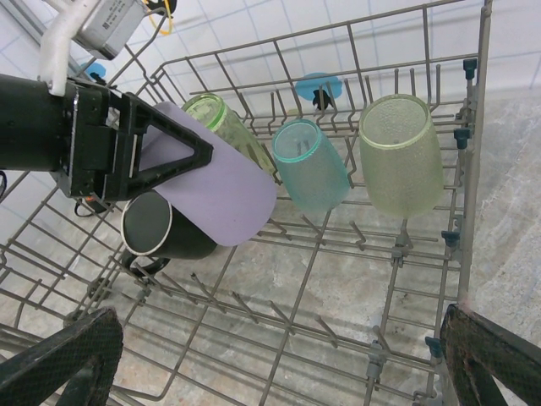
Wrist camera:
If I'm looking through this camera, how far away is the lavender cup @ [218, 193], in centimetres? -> ~28 cm
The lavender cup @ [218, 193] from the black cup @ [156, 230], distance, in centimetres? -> ~13 cm
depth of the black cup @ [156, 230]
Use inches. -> ~14 in
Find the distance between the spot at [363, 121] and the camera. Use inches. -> ~11 in
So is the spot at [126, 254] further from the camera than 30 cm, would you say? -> yes
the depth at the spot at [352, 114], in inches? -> ~22 in
